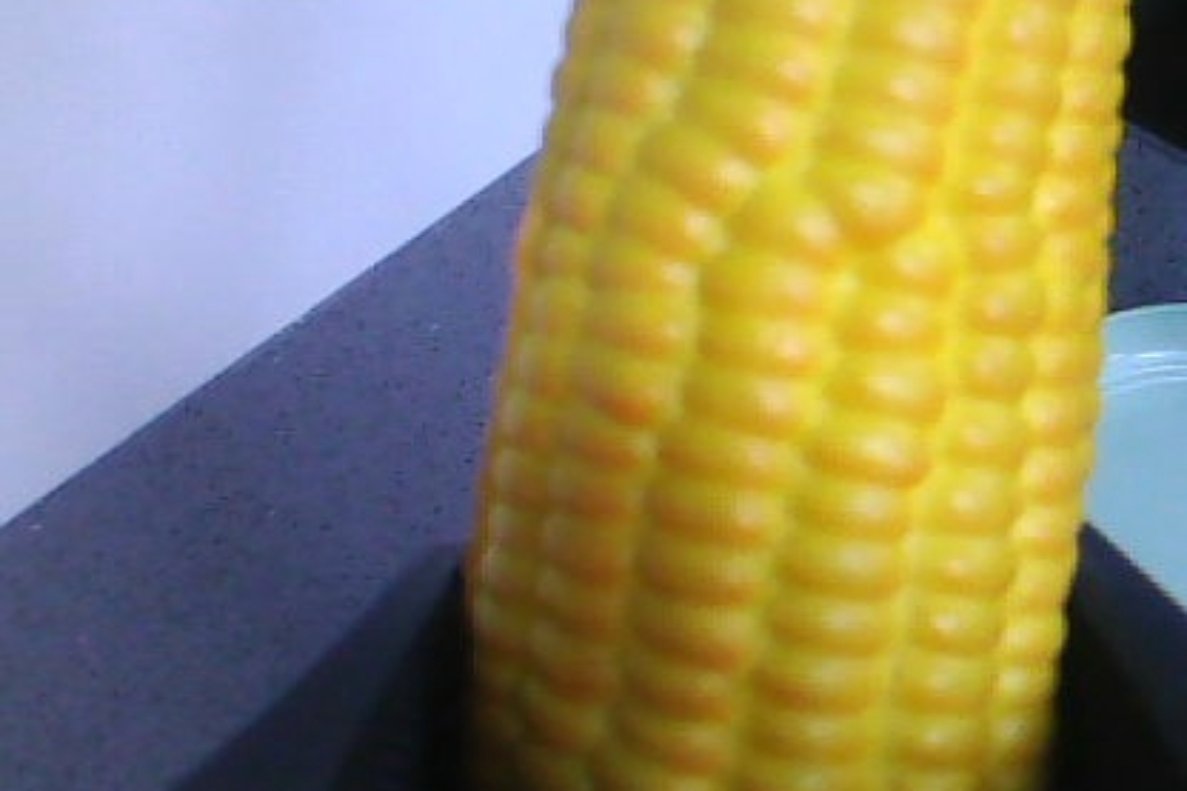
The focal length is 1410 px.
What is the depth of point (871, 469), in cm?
9.1
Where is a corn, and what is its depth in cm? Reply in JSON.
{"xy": [771, 561], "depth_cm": 9.1}
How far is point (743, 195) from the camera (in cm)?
9.2
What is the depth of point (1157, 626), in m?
0.099
